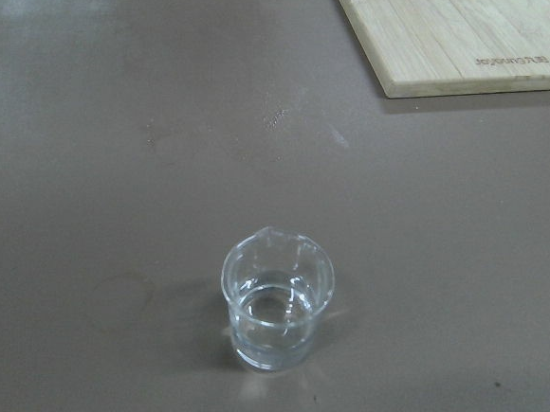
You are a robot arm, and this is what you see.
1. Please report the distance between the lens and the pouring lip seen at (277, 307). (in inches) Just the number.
9.9
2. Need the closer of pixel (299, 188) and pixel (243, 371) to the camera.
pixel (243, 371)
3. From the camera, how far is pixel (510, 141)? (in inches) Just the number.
13.9
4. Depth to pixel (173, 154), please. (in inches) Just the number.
12.8
